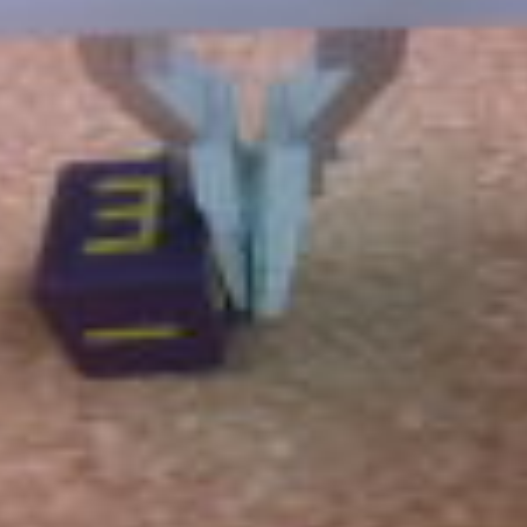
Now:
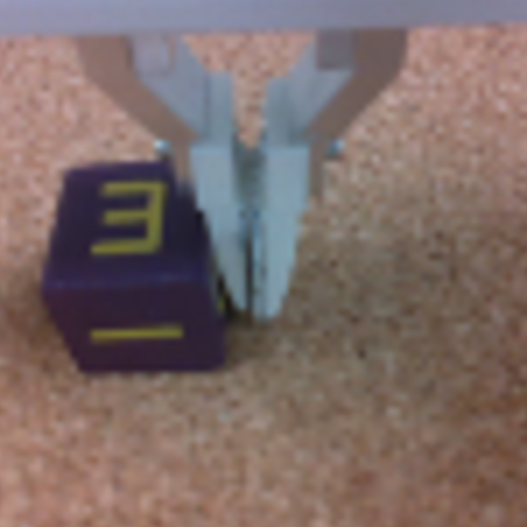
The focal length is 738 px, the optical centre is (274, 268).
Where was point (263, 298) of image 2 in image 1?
moved
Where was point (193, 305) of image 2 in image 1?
moved
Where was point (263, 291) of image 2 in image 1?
moved
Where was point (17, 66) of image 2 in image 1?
out of view
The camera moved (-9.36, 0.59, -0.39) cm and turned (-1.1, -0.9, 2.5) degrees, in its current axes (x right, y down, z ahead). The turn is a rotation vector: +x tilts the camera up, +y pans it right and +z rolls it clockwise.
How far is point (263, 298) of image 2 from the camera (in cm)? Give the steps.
Match in image 1: it moved, so can't triangulate
Depth ≈ 18.2 cm
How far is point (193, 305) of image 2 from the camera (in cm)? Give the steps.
Match in image 1: it moved, so can't triangulate
Depth ≈ 16.5 cm
